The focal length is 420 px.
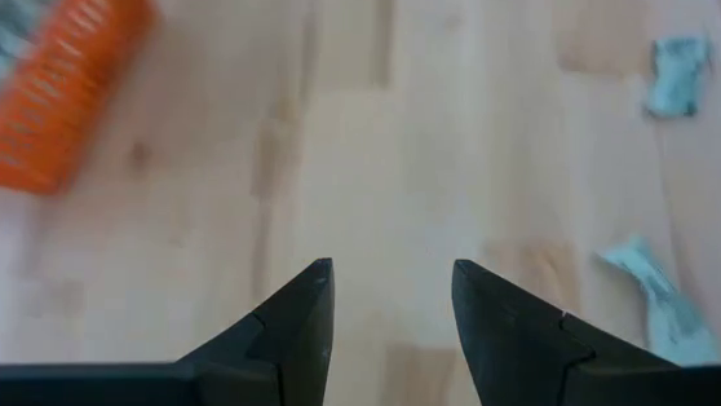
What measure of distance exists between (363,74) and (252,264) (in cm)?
11.3

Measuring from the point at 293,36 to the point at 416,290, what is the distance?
152 millimetres

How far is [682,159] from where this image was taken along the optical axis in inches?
7.87

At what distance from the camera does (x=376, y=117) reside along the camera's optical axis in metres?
0.21

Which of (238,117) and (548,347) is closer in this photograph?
(548,347)

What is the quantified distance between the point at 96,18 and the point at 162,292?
13.3 cm

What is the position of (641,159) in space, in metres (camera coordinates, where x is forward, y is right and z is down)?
(0.201, 0.135, -0.021)

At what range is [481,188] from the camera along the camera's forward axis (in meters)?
0.20

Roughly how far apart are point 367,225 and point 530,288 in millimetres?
77

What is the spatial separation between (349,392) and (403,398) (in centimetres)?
2.3

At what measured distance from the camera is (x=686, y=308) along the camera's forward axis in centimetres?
17.3

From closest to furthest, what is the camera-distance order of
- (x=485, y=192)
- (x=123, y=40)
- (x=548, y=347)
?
(x=548, y=347) → (x=485, y=192) → (x=123, y=40)

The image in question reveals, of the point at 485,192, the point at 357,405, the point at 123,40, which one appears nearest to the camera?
the point at 357,405

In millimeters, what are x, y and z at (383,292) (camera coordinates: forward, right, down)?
(186, 10, 40)

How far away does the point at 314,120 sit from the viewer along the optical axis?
21.5 centimetres

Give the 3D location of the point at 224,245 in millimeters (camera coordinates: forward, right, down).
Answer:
(196, -64, 20)

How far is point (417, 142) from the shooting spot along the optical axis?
209mm

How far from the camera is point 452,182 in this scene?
201 mm

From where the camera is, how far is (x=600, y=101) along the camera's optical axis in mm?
212

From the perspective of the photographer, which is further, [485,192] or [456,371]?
[485,192]

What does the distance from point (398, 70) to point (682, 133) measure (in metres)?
0.14

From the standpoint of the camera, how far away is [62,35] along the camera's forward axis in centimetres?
17.9
